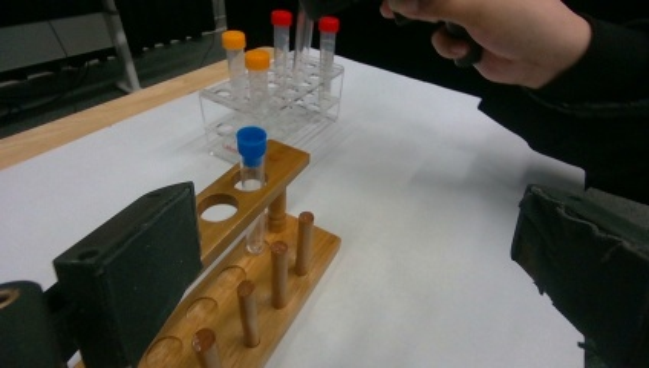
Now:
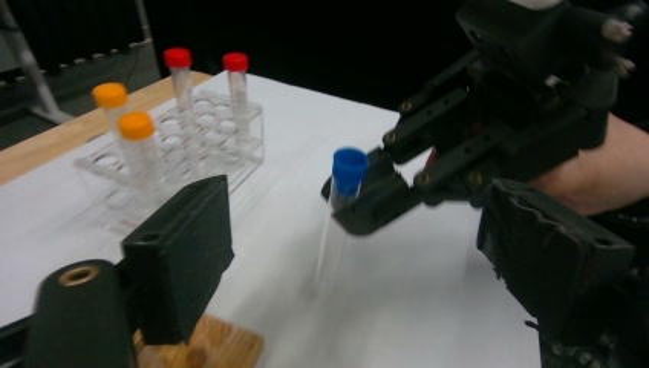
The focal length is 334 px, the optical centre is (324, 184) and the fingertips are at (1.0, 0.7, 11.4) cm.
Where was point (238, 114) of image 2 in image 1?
[323, 71]
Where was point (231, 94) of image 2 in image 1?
[321, 52]
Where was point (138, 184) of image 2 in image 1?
[248, 111]
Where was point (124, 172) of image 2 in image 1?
[240, 101]
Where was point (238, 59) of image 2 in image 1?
[331, 21]
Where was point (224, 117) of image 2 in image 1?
[311, 73]
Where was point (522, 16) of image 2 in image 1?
out of view
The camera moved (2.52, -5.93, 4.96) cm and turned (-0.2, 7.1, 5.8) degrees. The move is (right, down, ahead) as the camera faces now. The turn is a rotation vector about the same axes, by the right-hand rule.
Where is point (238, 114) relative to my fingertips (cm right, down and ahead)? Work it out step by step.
Match in image 1: (323, 71)
Lens distortion: small
With the camera's turn undone = (323, 71) rotated by (0.2, -7.1, -5.8) degrees = (270, 71)
Shift in y = 71 - 114 = -43 px
Pixels from centre = 71 - 184 = -113 px
Depth = (focal length * move down - pixels from centre * move ahead) / shift = (334 * (-5.93) - (-113) * 4.96) / (-43) = (-1980.62 - (-560.48)) / (-43) = -1420.14 / (-43) = 33.0 cm
Right of the camera = (x - centre x) * depth / focal length = (238 - 324) * 33.0 / 334 = -8.5 cm
Down from the camera = (y - centre y) * depth / focal length = (114 - 184) * 33.0 / 334 = -6.9 cm
Offset = (right, down, depth) - fingertips = (-8.5, -6.9, 33.0) - (1.0, 0.7, 11.4) = (-9.5, -7.6, 21.6) cm
Would the fingertips close on that exact spot? no
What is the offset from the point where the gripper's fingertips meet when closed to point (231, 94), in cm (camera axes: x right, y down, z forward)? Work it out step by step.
Match in image 1: (321, 52)
Lens distortion: small
With the camera's turn undone = (321, 52) rotated by (0.2, -7.1, -5.8) degrees = (266, 52)
Shift in y = 52 - 94 = -42 px
Pixels from centre = 52 - 184 = -132 px
Depth = (focal length * move down - pixels from centre * move ahead) / shift = (334 * (-5.93) - (-132) * 4.96) / (-42) = (-1980.62 - (-654.72)) / (-42) = -1325.9 / (-42) = 31.6 cm
Right of the camera = (x - centre x) * depth / focal length = (231 - 324) * 31.6 / 334 = -8.8 cm
Down from the camera = (y - centre y) * depth / focal length = (94 - 184) * 31.6 / 334 = -8.5 cm
Offset = (right, down, depth) - fingertips = (-8.8, -8.5, 31.6) - (1.0, 0.7, 11.4) = (-9.8, -9.2, 20.2) cm
Would the fingertips close on that exact spot? no
